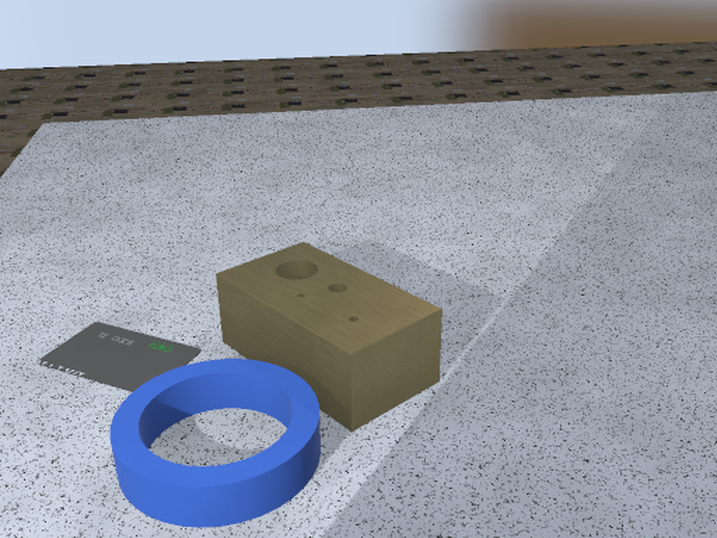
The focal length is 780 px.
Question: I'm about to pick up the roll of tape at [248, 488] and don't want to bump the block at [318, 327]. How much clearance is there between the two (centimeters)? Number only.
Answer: 1

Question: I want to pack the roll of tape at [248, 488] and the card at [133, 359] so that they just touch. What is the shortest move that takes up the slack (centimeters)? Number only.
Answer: 2

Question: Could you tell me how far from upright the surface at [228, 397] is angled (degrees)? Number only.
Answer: 0

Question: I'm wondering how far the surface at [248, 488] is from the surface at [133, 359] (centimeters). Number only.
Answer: 16

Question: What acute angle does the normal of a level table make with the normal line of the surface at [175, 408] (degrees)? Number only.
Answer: 90

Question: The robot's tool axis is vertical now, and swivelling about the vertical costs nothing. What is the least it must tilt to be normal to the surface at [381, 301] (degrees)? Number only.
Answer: 0

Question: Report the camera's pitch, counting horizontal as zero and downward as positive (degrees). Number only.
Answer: 26

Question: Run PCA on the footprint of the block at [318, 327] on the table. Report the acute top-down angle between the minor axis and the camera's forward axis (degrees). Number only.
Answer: 48

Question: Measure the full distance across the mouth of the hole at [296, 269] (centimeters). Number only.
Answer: 3

